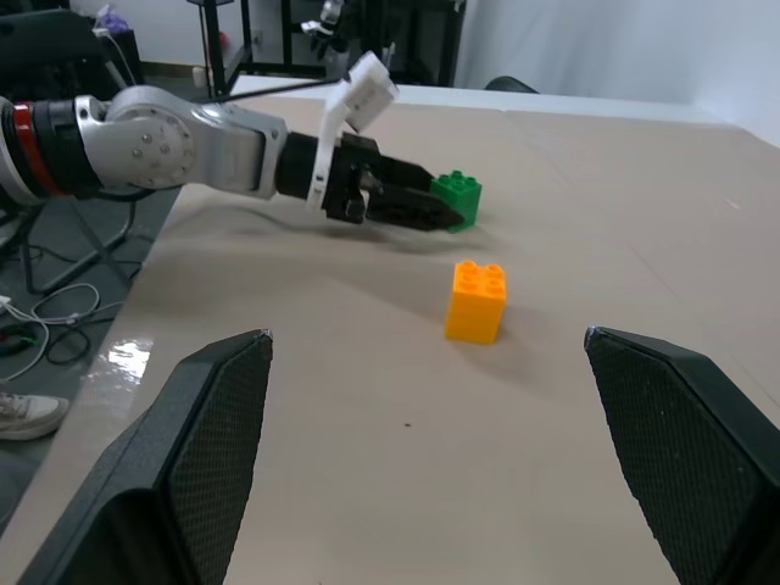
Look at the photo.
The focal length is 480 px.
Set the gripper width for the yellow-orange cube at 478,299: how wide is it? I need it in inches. 1.2in.
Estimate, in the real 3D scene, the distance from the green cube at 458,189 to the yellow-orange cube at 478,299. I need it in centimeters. 14.6cm.
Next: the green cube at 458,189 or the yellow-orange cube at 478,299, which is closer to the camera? The yellow-orange cube.
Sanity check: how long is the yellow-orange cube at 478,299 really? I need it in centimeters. 4.6cm.
